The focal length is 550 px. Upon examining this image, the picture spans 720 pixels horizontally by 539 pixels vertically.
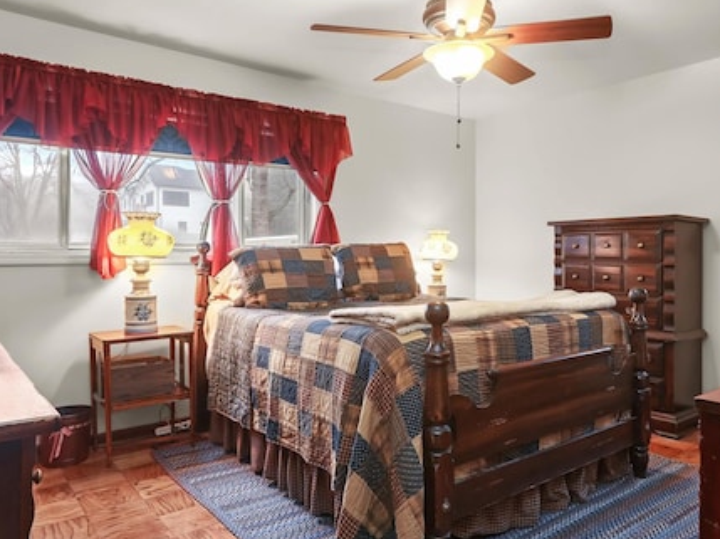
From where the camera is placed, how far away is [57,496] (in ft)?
8.82

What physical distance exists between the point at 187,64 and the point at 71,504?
2.62m

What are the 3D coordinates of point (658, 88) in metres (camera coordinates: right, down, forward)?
(2.15, -1.31, 3.74)

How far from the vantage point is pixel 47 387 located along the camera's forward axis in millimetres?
3282

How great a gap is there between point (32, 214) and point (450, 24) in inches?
100

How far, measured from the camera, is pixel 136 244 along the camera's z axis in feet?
10.5

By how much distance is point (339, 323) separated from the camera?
88.5 inches

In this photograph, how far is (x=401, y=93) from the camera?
14.5 ft

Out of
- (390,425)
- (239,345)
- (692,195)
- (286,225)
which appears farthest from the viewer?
(286,225)

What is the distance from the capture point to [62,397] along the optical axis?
3.32 metres

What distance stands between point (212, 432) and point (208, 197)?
5.00 ft

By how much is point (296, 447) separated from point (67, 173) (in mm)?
2198

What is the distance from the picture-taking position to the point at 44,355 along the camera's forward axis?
3.26 metres

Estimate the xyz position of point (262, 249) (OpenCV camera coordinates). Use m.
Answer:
(-0.58, -0.12, 3.42)

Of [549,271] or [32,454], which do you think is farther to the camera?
[549,271]

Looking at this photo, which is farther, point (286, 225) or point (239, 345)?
point (286, 225)

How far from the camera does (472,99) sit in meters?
4.57

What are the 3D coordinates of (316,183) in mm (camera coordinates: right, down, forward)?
(-307, -631, 4126)

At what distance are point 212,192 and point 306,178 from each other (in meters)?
0.69

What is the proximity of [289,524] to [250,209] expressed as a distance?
2.35 m

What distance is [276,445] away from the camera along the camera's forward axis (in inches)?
104

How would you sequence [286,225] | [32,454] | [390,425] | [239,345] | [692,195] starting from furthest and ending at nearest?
[286,225], [692,195], [239,345], [390,425], [32,454]

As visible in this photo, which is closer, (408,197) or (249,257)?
(249,257)
